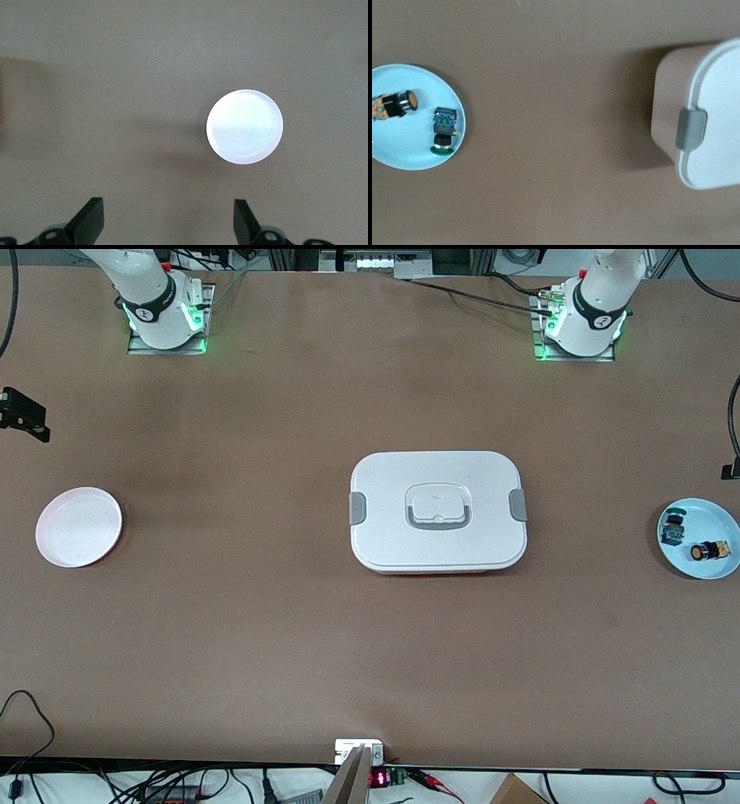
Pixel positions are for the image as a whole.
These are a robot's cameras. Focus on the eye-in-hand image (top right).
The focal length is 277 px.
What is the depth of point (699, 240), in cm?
73.4
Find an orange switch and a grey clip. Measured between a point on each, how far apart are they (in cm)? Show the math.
Orange switch: pixel (392, 106), depth ≈ 43.4 cm
Grey clip: pixel (692, 129), depth ≈ 39.2 cm
Offset in the image plane ≈ 45.3 cm
Depth offset = 43.4 − 39.2 = 4.2 cm
Distance = √(offset in the image plane² + depth offset²) = √(45.3² + 4.2²) = 45.5 cm
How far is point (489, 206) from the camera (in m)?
0.575
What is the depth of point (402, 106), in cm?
43.7
